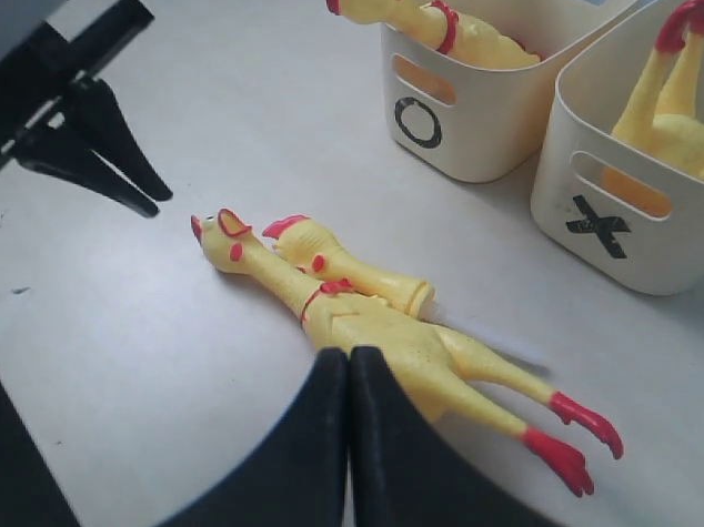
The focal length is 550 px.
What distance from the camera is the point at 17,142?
267 millimetres

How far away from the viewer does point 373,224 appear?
53.3 centimetres

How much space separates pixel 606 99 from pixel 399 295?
0.935 feet

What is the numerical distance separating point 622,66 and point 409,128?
202mm

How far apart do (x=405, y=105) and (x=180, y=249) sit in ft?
0.853

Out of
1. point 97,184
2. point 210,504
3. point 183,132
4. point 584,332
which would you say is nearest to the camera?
point 210,504

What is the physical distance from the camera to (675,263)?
16.72 inches

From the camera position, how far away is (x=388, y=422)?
0.280 feet

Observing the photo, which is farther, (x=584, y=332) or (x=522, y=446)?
(x=584, y=332)

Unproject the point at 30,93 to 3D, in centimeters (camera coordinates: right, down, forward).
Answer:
(-15.6, -8.3, 26.4)

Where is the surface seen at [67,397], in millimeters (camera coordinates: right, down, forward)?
(-227, 107, 444)

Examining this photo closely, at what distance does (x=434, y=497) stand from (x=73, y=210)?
0.585 meters

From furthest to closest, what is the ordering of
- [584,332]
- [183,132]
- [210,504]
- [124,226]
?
[183,132] → [124,226] → [584,332] → [210,504]

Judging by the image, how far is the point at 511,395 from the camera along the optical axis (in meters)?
0.427

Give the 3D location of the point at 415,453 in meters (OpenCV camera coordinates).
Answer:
(0.009, 0.026, 0.077)

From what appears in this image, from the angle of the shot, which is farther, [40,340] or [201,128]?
[201,128]

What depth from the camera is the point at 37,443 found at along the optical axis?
42.4 centimetres

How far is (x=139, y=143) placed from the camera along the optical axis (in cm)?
62.0

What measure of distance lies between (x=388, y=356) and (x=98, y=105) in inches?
8.85

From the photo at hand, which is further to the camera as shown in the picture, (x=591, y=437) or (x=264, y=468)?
(x=591, y=437)

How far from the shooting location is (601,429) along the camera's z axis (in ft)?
1.099

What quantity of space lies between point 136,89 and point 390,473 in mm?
710

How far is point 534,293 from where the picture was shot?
1.571ft
